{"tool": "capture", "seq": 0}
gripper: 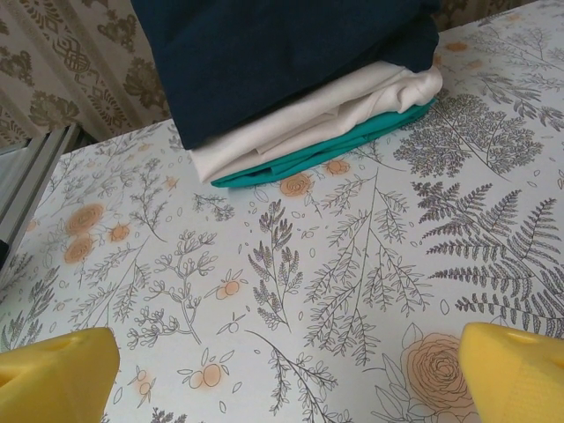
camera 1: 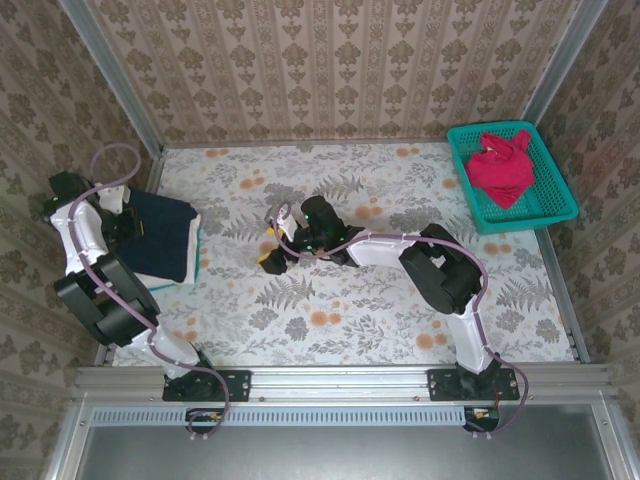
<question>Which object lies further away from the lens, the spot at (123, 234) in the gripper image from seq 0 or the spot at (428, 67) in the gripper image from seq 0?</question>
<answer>the spot at (123, 234) in the gripper image from seq 0</answer>
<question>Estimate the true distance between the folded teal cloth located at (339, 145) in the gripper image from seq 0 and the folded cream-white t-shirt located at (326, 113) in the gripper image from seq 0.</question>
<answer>3.3 centimeters</answer>
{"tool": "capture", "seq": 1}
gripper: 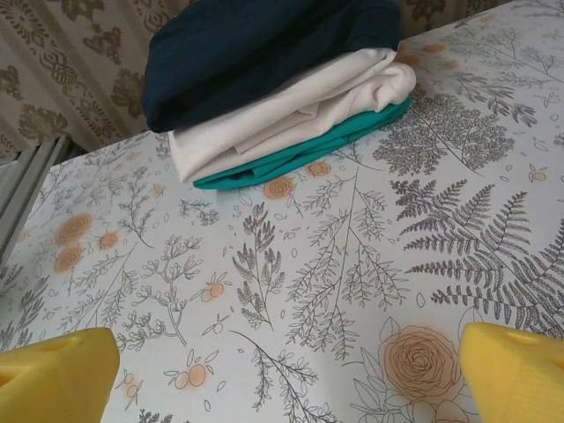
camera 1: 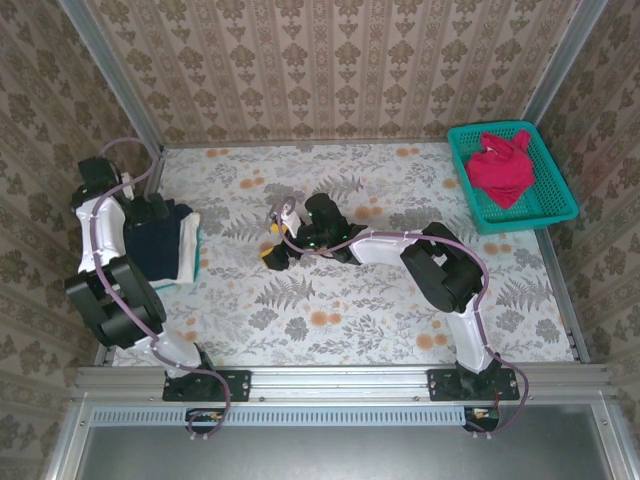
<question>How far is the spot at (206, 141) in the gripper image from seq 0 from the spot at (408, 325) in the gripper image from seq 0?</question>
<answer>20.2 centimeters</answer>
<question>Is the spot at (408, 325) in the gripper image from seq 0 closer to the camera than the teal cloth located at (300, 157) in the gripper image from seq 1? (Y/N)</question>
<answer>Y</answer>
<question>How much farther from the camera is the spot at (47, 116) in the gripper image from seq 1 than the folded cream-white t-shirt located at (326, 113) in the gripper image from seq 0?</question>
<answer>19.2 centimeters</answer>
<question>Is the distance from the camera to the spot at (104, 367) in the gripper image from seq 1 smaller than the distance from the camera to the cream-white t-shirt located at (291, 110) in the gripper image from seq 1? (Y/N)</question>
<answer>Y</answer>
